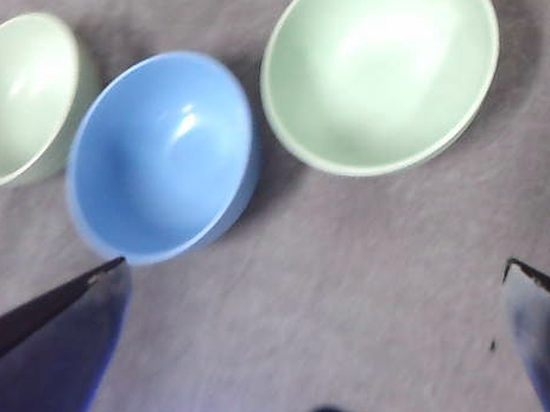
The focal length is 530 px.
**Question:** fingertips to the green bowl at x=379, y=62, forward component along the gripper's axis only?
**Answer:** about 24.2 centimeters

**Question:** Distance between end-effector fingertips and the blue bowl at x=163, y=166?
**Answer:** about 30.1 centimeters

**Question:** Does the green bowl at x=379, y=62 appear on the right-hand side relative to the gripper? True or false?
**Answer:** true

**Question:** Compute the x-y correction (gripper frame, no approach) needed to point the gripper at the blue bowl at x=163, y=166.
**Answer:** left 11.9 centimeters, down 7.5 centimeters

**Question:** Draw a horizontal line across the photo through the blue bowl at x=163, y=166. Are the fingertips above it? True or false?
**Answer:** false

